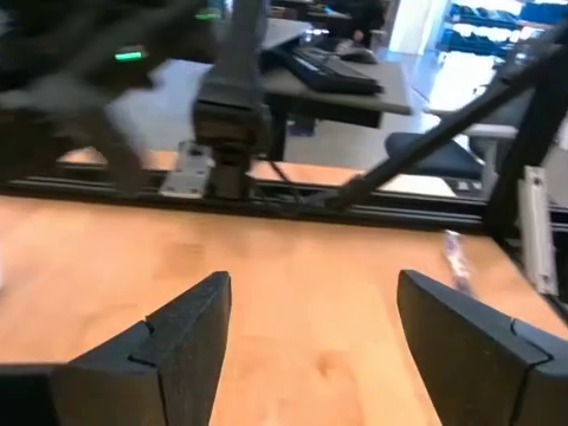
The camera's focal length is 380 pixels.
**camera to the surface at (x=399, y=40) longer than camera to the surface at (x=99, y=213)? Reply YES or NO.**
YES

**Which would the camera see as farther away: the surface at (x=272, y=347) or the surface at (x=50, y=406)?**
surface at (x=272, y=347)

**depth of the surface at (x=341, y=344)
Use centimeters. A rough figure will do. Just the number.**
33

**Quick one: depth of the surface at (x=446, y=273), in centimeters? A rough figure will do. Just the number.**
44

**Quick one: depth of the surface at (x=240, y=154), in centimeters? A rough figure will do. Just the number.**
46

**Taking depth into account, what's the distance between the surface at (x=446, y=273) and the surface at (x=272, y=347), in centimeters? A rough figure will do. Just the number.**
23

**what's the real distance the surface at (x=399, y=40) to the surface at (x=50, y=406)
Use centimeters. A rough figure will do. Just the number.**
516

